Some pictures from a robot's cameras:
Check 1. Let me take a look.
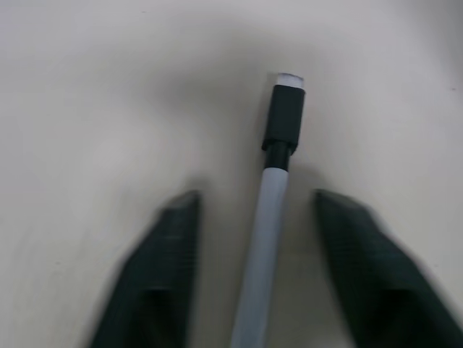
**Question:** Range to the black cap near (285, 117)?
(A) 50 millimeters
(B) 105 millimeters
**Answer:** (B) 105 millimeters

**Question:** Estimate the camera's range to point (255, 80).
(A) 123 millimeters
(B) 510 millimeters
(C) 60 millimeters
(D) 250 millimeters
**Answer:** (A) 123 millimeters

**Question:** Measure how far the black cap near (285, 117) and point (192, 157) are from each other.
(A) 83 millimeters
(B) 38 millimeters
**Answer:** (B) 38 millimeters

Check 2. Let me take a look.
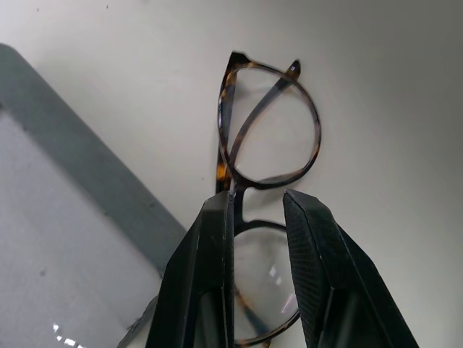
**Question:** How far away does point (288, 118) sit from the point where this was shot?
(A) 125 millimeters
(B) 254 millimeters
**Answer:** (A) 125 millimeters

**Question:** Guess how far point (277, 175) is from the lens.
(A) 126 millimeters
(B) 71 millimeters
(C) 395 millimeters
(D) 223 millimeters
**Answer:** (A) 126 millimeters

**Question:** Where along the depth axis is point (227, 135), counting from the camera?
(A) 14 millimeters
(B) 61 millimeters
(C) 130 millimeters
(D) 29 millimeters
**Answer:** (C) 130 millimeters

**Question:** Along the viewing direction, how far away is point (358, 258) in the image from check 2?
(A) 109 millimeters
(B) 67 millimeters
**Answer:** (B) 67 millimeters

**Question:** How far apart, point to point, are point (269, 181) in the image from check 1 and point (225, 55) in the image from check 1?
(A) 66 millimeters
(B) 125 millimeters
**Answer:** (A) 66 millimeters

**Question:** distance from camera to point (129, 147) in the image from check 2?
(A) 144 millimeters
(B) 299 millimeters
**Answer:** (A) 144 millimeters

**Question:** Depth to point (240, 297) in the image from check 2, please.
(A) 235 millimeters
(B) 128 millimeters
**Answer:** (B) 128 millimeters

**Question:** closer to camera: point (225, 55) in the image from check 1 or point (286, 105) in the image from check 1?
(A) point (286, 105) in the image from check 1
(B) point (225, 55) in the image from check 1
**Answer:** (A) point (286, 105) in the image from check 1

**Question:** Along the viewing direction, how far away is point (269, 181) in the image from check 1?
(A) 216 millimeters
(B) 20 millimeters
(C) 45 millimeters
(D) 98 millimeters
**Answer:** (D) 98 millimeters

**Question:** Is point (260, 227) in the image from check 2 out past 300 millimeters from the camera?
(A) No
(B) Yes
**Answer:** (A) No

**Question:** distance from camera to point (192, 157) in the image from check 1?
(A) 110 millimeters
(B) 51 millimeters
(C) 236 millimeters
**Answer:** (A) 110 millimeters

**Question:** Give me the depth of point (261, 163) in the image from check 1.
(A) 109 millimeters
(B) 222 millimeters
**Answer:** (A) 109 millimeters

